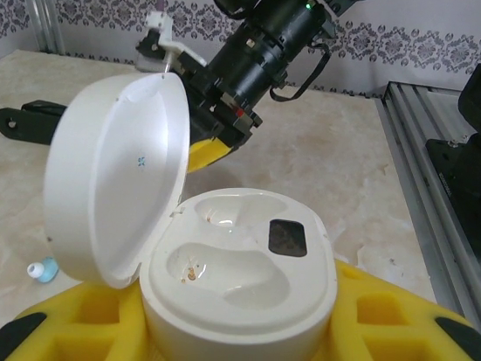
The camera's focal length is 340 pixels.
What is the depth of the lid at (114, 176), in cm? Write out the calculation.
True size ≈ 3.9 cm
Edges: (90, 281), (138, 73)
Size in pixels = √((138 − 90)² + (281 − 73)²) = 213 px
Depth = focal length × true size / size in pixels = 340 × 3.9 / 213 = 6.2 cm
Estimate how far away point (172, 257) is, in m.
0.07
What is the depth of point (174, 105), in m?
0.09
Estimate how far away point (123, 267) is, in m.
0.07
